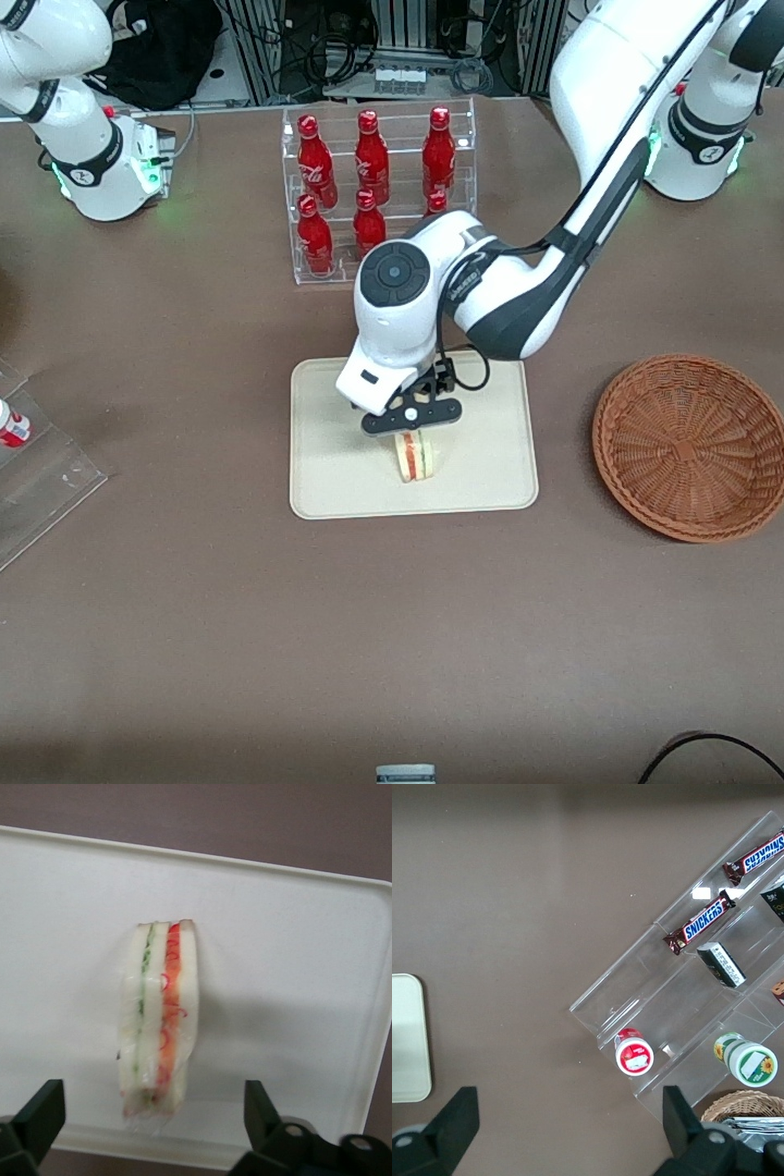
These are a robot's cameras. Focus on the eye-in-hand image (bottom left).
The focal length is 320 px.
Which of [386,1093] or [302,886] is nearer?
[302,886]

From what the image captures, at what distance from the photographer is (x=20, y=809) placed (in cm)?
24.5

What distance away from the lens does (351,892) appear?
0.863 ft

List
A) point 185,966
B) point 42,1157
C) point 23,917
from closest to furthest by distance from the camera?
1. point 42,1157
2. point 185,966
3. point 23,917

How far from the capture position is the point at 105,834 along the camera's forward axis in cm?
25.0

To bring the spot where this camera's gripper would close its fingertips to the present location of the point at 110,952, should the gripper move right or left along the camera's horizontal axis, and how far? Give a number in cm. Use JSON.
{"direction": "left", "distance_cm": 5.2}

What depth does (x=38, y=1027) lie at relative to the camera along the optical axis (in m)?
0.27

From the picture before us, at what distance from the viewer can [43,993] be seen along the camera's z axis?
0.27m

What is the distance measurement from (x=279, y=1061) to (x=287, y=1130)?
18.2 cm

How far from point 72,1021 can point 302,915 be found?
0.698 ft

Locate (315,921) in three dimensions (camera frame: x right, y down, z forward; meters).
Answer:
(0.098, -0.048, 0.265)

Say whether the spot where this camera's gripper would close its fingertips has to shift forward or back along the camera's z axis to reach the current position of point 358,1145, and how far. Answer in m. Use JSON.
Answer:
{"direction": "back", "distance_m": 0.065}

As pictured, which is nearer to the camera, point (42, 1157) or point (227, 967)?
point (42, 1157)

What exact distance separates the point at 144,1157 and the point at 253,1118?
0.20m

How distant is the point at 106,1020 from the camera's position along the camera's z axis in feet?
0.89

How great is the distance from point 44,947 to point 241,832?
0.19 m

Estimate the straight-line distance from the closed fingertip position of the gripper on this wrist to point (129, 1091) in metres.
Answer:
0.05

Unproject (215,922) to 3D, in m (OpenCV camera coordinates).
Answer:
(0.016, -0.047, 0.262)

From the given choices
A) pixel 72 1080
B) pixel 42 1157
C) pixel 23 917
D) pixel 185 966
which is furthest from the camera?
pixel 72 1080

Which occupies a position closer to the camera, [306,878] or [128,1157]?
[306,878]

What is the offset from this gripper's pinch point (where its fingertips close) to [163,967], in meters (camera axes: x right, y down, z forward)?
(-0.003, -0.063, 0.060)

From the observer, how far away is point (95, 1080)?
0.28m

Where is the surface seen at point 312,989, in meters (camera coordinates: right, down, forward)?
(0.099, 0.009, 0.274)

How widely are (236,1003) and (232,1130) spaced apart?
119 mm

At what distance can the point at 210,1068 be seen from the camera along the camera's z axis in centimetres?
28.1

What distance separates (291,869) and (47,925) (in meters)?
0.20

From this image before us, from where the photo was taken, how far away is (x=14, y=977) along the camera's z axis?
26.2cm
